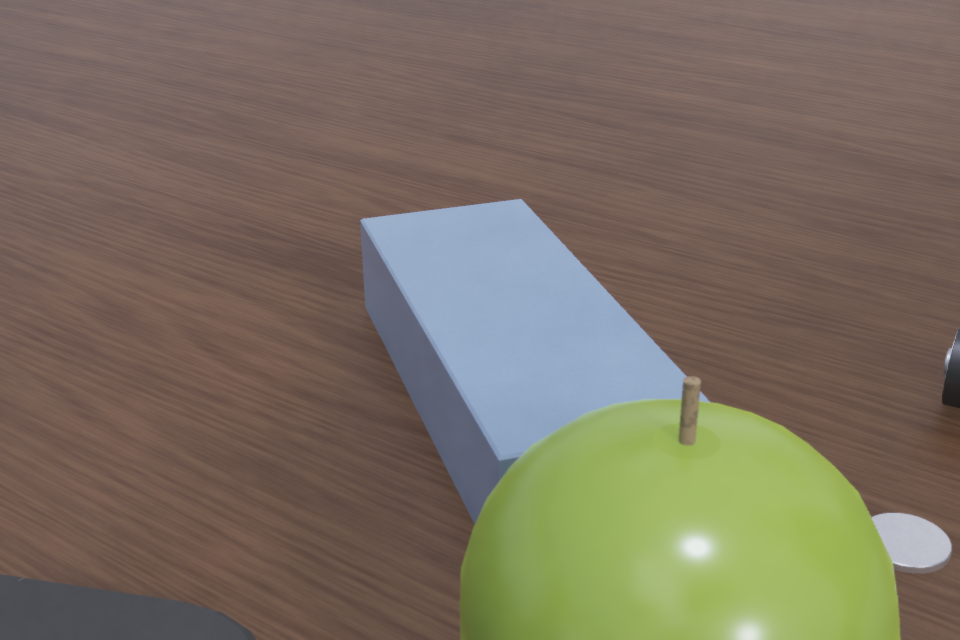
[INFO] Euclidean the coin at (913, 543)–the spot at (648, 558): 11.3 cm
[INFO] estimated depth of the coin at (913, 543): 24.7 cm
[INFO] deeper of the spot at (648, 558) and the spot at (581, 51): the spot at (581, 51)
[INFO] the spot at (558, 599) vs the spot at (104, 282) closest: the spot at (558, 599)
[INFO] camera-to-spot at (830, 227) distance: 40.0 cm
